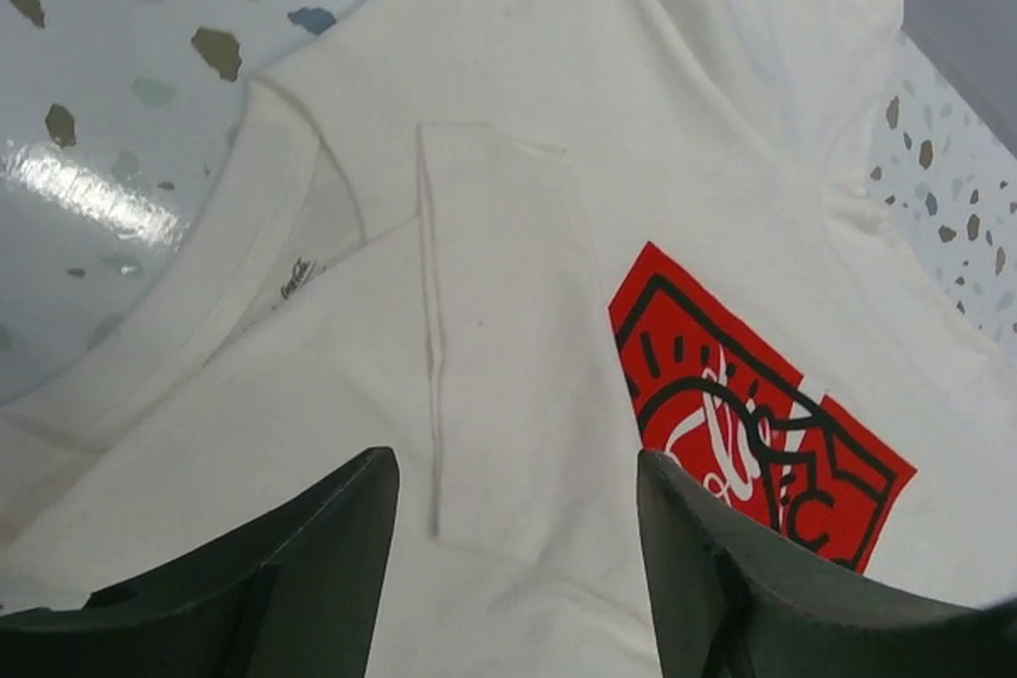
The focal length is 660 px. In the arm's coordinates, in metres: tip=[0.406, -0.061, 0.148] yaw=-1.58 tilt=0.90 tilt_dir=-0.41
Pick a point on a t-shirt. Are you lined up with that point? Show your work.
T-shirt: pixel (597, 147)
Spot straight below the gripper: (378, 402)
Error right in the picture ≈ 0.104 m
Error up in the picture ≈ 0.117 m
Picture right, in the arm's axes = (cos(yaw), sin(yaw)) = (cos(-1.58), sin(-1.58)) = (-0.009, -1.000)
Picture up, in the arm's axes = (-sin(yaw), cos(yaw)) = (1.000, -0.009)
Move = error right × picture right + error up × picture up = 0.104 × (-0.009, -1.000) + 0.117 × (1.000, -0.009) = (0.116, -0.105) m
Goal = tip + move = (0.406, -0.061) + (0.116, -0.105) = (0.522, -0.166) m
Length of the move = √(0.116² + (-0.105)²) = 0.156 m
Lined up (within 0.02 m)? 0.156 ≥ 0.02, so no
